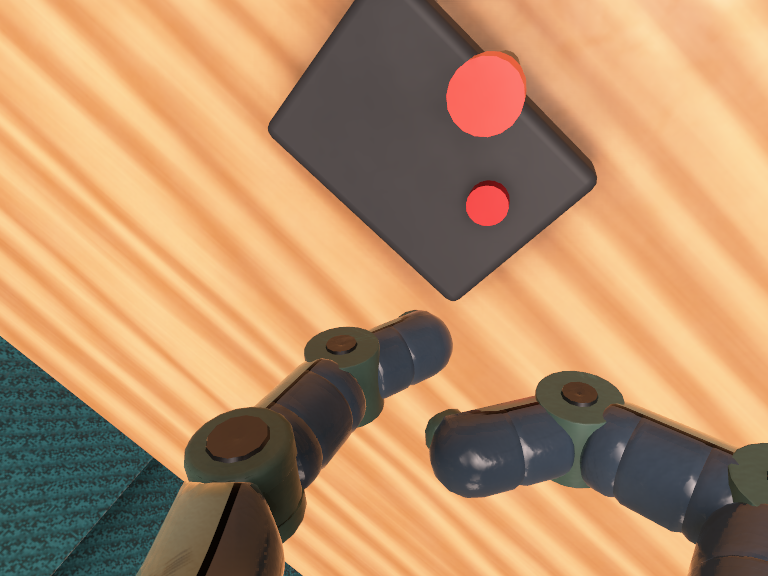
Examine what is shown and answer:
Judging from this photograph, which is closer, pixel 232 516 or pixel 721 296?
pixel 232 516

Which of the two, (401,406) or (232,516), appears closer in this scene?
(232,516)

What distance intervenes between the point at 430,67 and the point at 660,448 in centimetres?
29.2

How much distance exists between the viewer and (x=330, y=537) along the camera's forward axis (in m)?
0.61

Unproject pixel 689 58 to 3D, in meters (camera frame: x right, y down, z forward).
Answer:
(0.177, -0.133, 0.310)

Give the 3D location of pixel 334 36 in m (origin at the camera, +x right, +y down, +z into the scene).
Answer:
(-0.029, -0.150, 0.318)

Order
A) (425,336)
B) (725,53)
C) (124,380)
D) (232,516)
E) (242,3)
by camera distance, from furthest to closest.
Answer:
1. (124,380)
2. (242,3)
3. (725,53)
4. (425,336)
5. (232,516)

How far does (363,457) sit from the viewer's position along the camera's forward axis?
0.53 metres

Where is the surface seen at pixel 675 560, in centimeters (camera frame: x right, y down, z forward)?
(26.7, 24.9, 48.8)

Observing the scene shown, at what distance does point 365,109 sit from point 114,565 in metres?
0.75

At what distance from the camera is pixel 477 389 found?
0.46 metres

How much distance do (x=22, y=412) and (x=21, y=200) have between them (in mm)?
366

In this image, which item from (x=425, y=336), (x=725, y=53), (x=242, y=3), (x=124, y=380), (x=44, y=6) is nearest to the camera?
(x=425, y=336)

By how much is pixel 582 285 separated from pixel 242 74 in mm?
290

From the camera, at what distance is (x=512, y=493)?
1.649 ft

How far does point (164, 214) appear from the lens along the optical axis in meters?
0.46

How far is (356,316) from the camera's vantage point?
45.5cm

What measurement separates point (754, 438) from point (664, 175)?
0.23 meters

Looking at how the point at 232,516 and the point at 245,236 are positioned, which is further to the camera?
the point at 245,236

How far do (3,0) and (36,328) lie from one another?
321 millimetres

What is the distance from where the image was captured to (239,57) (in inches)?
14.90

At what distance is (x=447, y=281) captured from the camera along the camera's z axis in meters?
0.37

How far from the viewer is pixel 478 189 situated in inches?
12.80
